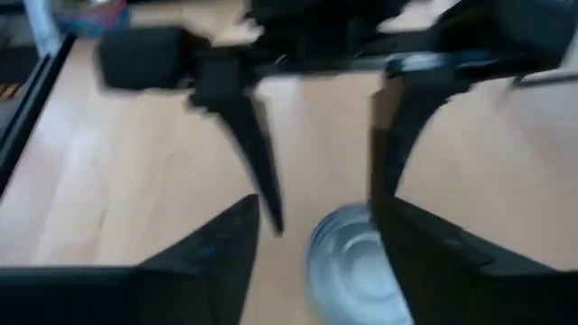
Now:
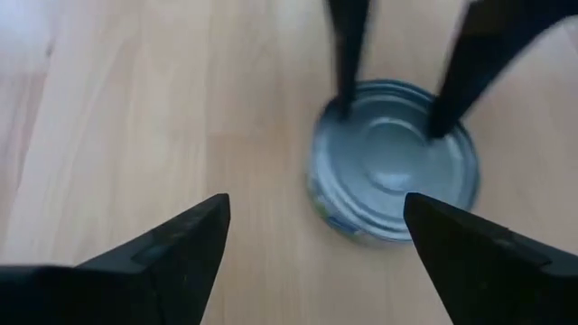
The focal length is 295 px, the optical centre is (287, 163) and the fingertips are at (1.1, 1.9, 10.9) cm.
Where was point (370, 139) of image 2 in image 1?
[347, 263]
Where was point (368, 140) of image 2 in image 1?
[346, 264]
